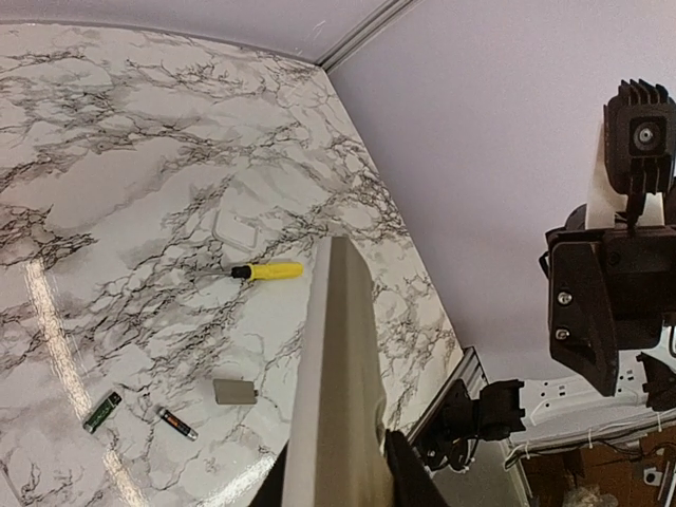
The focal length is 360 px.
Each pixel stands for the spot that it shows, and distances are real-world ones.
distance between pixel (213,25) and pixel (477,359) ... 0.842 metres
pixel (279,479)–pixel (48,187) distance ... 0.346 metres
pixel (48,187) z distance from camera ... 0.253 metres
